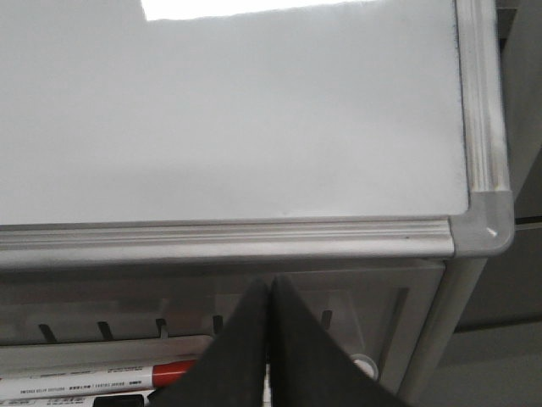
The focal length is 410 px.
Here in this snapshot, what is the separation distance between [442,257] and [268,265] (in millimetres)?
80

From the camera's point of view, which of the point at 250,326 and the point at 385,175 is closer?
the point at 250,326

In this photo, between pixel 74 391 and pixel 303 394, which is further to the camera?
pixel 74 391

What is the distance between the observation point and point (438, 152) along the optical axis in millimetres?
196

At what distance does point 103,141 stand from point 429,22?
164mm

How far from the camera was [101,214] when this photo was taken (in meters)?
0.19

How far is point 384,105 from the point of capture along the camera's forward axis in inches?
7.76

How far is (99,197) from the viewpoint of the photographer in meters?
0.19

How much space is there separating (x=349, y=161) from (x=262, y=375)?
13.6 cm

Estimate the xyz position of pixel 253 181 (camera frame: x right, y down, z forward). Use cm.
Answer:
(-1.0, -0.6, 19.1)

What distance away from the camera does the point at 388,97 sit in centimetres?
19.7

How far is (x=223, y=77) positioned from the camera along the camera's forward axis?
194mm

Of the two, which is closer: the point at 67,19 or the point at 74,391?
the point at 67,19

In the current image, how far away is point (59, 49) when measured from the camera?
0.627 ft

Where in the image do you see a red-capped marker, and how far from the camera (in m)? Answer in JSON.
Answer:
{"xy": [128, 377], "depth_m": 0.290}

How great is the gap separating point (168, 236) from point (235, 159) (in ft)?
0.15

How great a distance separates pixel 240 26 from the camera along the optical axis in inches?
7.74

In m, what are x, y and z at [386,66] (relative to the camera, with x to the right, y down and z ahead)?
(0.054, -0.061, 0.199)
